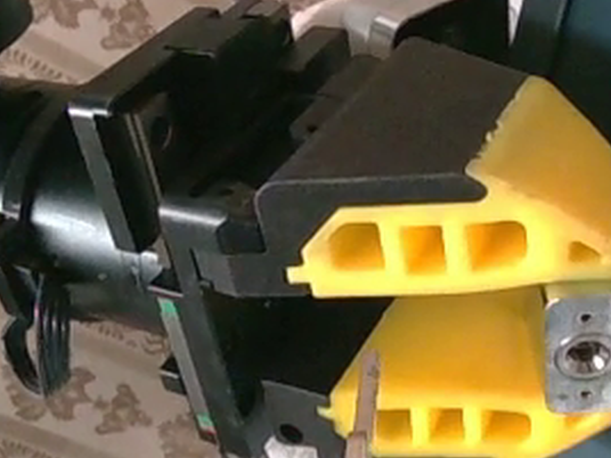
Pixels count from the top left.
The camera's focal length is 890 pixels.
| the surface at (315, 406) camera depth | 0.183 metres |
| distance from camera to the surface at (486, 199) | 0.146 metres |
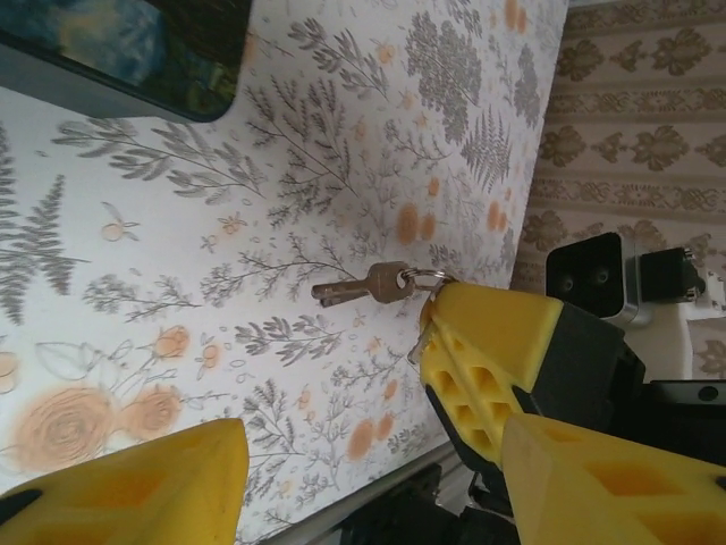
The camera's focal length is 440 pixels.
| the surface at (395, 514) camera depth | 0.460 metres |
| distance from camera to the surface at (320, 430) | 0.352 metres |
